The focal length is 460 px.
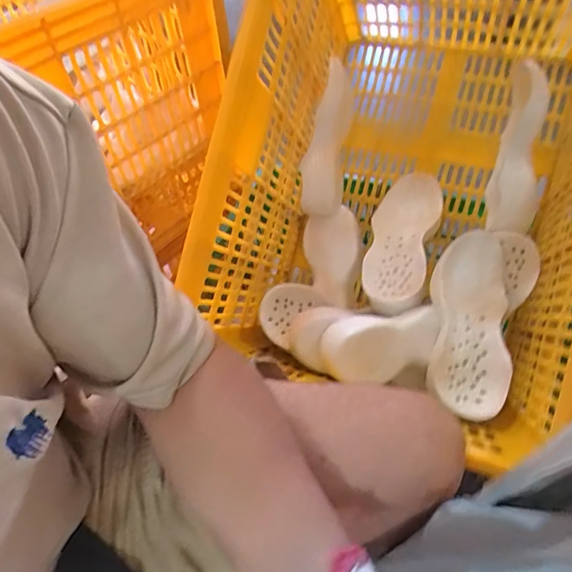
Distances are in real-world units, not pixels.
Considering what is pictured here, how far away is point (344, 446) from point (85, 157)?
0.265 meters

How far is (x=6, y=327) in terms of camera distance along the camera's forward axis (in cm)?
21.9

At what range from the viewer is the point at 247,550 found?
0.977 ft

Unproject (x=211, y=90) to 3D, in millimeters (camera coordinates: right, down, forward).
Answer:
(-125, -329, 779)

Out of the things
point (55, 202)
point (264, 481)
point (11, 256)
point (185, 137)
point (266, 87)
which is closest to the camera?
point (11, 256)

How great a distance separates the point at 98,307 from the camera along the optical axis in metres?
0.260

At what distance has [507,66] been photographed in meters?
1.091

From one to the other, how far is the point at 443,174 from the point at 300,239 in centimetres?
31.1

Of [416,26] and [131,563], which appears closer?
[131,563]

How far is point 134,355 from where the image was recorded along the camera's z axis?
290 mm

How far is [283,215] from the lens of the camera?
837 mm

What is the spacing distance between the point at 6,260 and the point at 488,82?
3.124 ft

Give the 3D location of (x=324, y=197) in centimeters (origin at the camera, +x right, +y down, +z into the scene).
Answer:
(7.5, -17.2, 89.7)

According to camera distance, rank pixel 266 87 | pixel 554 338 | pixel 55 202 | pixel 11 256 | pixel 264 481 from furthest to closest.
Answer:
pixel 266 87, pixel 554 338, pixel 264 481, pixel 55 202, pixel 11 256

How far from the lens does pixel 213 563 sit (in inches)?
14.16

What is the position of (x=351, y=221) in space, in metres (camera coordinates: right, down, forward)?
(0.129, -0.126, 0.909)

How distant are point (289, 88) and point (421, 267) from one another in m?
0.360

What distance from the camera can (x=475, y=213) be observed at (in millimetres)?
913

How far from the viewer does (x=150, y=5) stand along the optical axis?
2.181 feet

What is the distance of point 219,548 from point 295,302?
0.451 m

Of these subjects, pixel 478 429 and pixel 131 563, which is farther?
pixel 478 429

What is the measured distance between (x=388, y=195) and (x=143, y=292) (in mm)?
771

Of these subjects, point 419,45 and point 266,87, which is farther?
point 419,45
